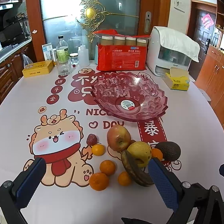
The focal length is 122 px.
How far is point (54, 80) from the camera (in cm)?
57.5
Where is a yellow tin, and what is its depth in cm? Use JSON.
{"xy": [38, 68], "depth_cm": 59.7}
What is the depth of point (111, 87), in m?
0.476
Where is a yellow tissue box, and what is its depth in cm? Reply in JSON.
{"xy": [177, 81], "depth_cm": 50.0}
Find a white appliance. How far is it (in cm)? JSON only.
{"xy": [169, 53], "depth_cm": 48.3}
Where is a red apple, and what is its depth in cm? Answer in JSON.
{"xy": [118, 137], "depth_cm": 29.6}
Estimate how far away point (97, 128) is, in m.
0.387
